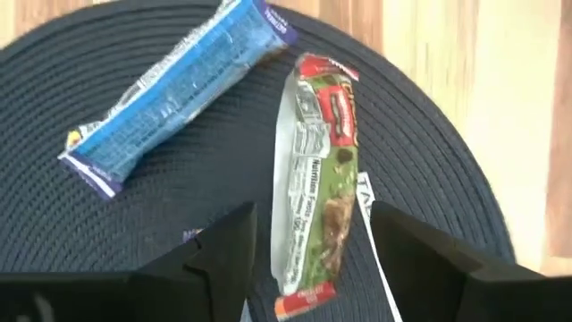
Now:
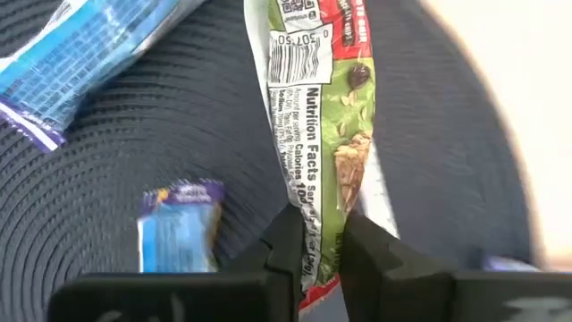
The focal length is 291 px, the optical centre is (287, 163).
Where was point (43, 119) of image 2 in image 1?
[109, 173]
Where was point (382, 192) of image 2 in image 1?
hidden
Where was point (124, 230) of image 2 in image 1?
hidden
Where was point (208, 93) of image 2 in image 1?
[238, 150]
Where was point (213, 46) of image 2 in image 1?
[243, 113]
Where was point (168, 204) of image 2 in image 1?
hidden
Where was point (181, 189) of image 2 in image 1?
hidden
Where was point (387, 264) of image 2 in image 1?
on the gripper
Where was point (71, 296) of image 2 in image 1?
on the gripper
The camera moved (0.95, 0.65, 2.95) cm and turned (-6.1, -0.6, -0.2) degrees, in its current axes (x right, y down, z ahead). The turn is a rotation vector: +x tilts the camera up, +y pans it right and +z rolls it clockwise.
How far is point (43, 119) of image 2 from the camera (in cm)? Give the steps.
Same point in image 1: (109, 173)
Lens distortion: small
Corrected for the turn = (109, 173) rotated by (6.1, 0.6, 0.2) degrees = (113, 141)
Disparity in x = 113 − 43 = 70 px
Pixels from centre = 113 − 287 = -174 px
Depth = (focal length × move right − pixels from centre × move ahead) ÷ disparity = (291 × 0.95 − (-174) × 2.95) ÷ 70 = (276.45 − (-513.3)) ÷ 70 = 789.75 ÷ 70 = 11.3 cm
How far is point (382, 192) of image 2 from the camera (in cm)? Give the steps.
Same point in image 1: hidden, so can't triangulate
Depth ≈ 12.7 cm
